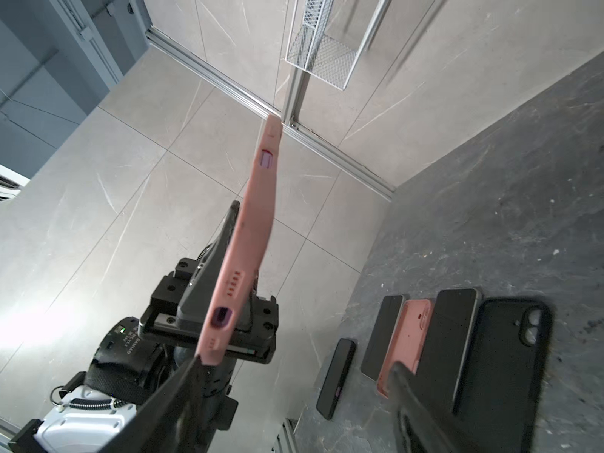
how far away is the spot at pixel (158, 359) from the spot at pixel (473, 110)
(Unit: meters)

~0.667 meters

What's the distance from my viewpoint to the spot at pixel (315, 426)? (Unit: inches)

~21.1 inches

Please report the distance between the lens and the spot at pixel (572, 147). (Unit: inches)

~12.8 inches

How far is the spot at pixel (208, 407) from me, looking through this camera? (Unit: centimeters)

~20.0 centimeters

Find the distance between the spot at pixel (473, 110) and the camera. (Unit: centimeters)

~53.5 centimeters

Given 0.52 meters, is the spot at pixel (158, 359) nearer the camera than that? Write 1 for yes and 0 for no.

1

